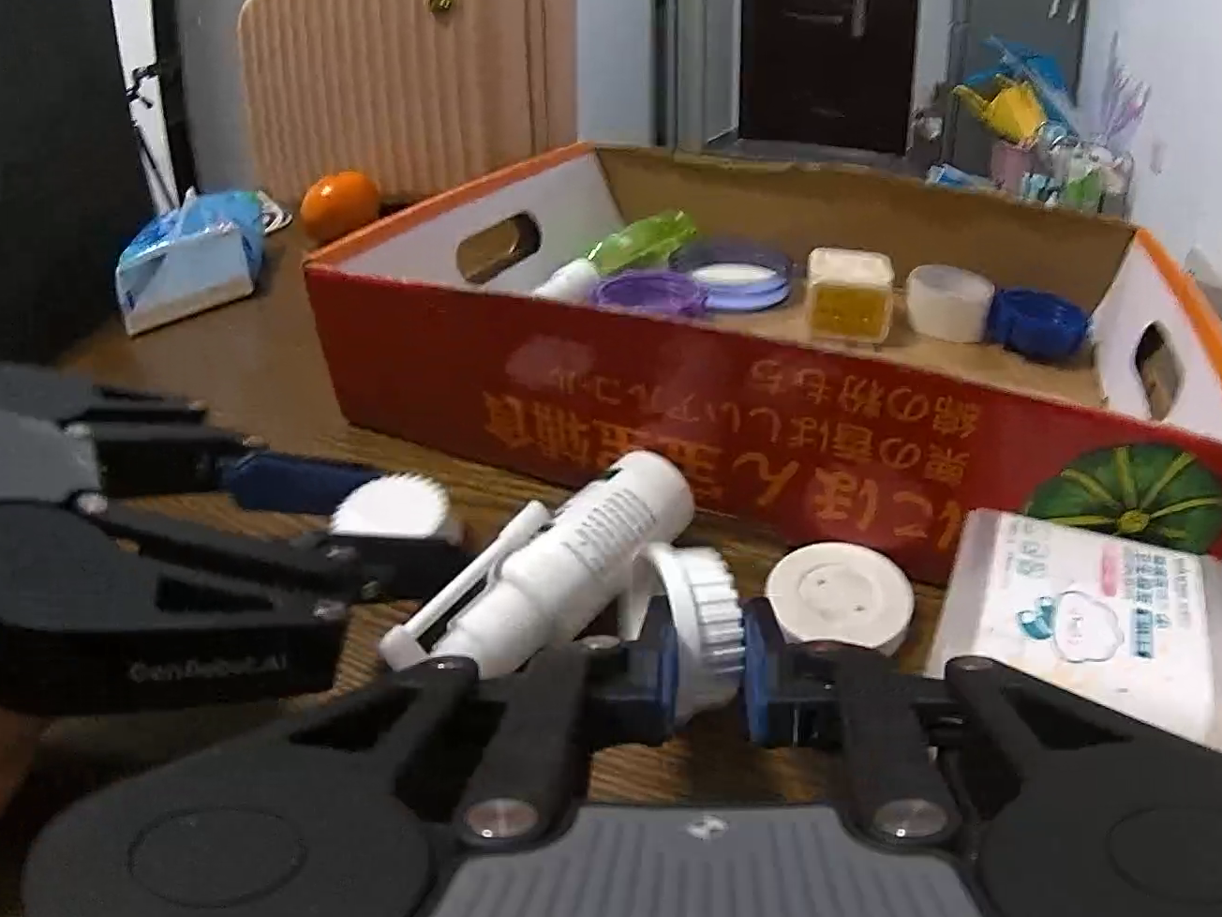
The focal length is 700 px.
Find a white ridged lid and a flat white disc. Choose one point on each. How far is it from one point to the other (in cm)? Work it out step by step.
White ridged lid: pixel (699, 622), depth: about 12.9 cm
Flat white disc: pixel (840, 603), depth: about 17.8 cm
Gap in the image plane: about 3.7 cm
Depth gap = 17.8 - 12.9 = 4.9 cm
Total distance = sqrt(gap in the image plane^2 + depth gap^2) = sqrt(3.7^2 + 4.9^2) = 6.1 cm
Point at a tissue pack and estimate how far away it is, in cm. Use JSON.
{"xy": [188, 261], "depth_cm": 35.0}
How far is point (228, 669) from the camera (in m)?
0.10
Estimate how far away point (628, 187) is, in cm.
39.7
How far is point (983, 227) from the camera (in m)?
0.33
